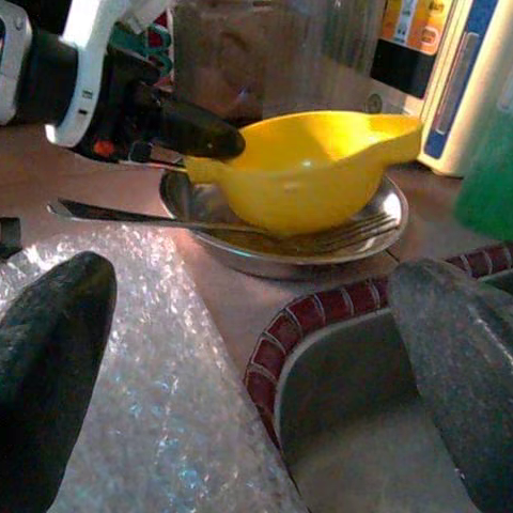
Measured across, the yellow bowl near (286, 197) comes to 4.5 inches.
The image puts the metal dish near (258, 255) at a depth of 9.4 inches.
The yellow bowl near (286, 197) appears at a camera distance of 9.4 inches.
